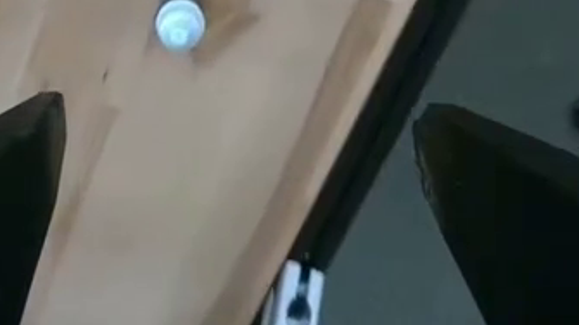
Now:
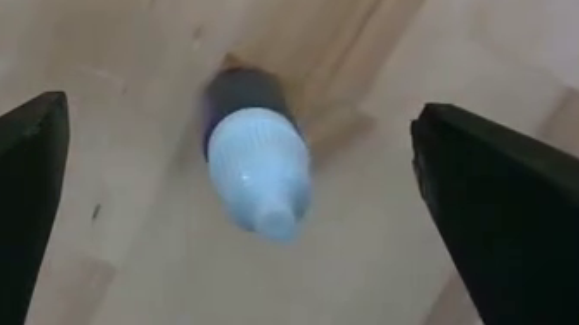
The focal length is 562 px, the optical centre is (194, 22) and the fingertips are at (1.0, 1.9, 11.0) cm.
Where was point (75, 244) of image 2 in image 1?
[92, 96]
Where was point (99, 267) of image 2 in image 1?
[108, 109]
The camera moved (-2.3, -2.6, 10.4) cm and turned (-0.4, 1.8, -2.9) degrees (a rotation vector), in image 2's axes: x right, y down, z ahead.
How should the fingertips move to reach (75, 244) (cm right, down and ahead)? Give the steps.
In image 1: (92, 96)
Lens distortion: small
With the camera's turn undone = (92, 96) rotated by (0.4, -1.8, 2.9) degrees = (70, 87)
Shift in y = 87 - 244 = -157 px
Pixels from centre = 87 - 22 = 65 px
Depth = (focal length * move down - pixels from centre * move ahead) / shift = (562 * (-2.6) - 65 * 10.4) / (-157) = (-1461.2 - 676) / (-157) = -2137.2 / (-157) = 13.6 cm
Right of the camera = (x - centre x) * depth / focal length = (75 - 194) * 13.6 / 562 = -2.9 cm
Down from the camera = (y - centre y) * depth / focal length = (244 - 22) * 13.6 / 562 = 5.4 cm
Offset = (right, down, depth) - fingertips = (-2.9, 5.4, 13.6) - (1.0, 1.9, 11.0) = (-3.9, 3.5, 2.6) cm
Would closing now pinch that exact spot? no
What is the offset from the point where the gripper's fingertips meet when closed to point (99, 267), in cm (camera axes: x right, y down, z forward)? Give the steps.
In image 1: (108, 109)
Lens distortion: small
With the camera's turn undone = (108, 109) rotated by (0.4, -1.8, 2.9) degrees = (86, 101)
Shift in y = 101 - 267 = -166 px
Pixels from centre = 101 - 22 = 79 px
Depth = (focal length * move down - pixels from centre * move ahead) / shift = (562 * (-2.6) - 79 * 10.4) / (-166) = (-1461.2 - 821.6) / (-166) = -2282.8 / (-166) = 13.8 cm
Right of the camera = (x - centre x) * depth / focal length = (99 - 194) * 13.8 / 562 = -2.3 cm
Down from the camera = (y - centre y) * depth / focal length = (267 - 22) * 13.8 / 562 = 6.0 cm
Offset = (right, down, depth) - fingertips = (-2.3, 6.0, 13.8) - (1.0, 1.9, 11.0) = (-3.3, 4.1, 2.8) cm
Would closing now pinch that exact spot? no
